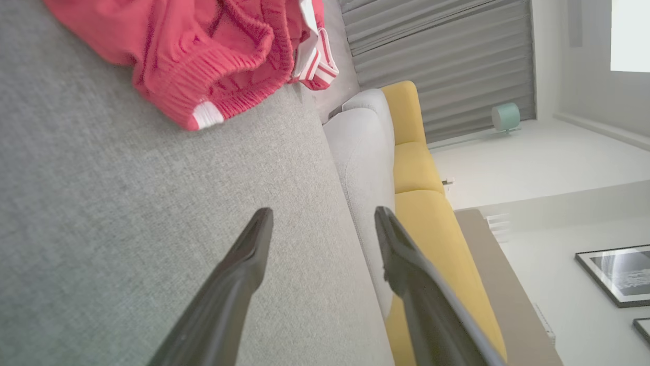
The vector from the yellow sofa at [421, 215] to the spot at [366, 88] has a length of 2.59 m.
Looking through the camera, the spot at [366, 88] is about 3.56 m away.
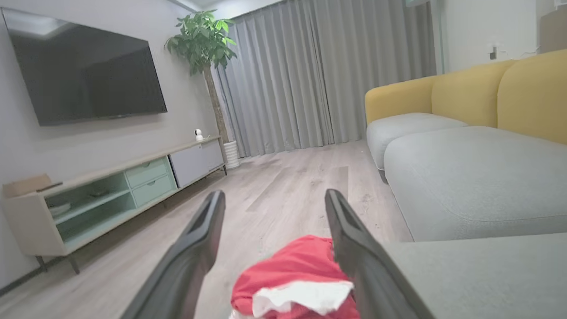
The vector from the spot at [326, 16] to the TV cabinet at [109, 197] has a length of 3.40 m.
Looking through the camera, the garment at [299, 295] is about 0.27 m away.
